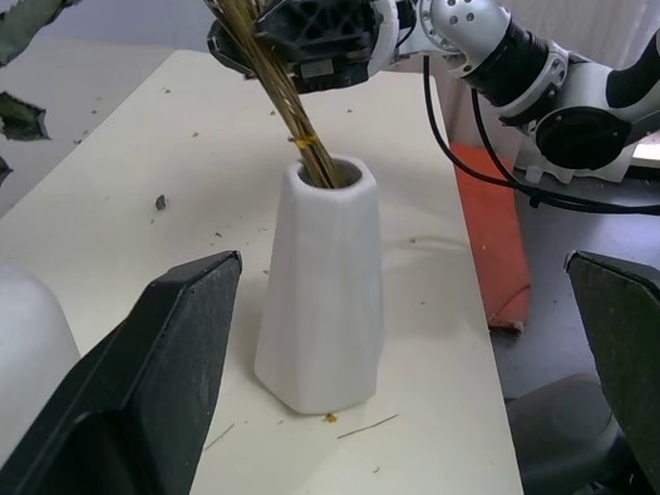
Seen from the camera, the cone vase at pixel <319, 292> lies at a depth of twenty-three centimetres.
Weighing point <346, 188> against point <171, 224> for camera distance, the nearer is point <346, 188>.
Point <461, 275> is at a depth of thirty-eight centimetres.
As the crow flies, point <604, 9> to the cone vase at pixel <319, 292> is one hundred fifty centimetres.
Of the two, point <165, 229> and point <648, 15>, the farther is point <648, 15>.
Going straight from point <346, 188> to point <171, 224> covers twenty-three centimetres.
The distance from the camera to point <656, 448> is seven centimetres.
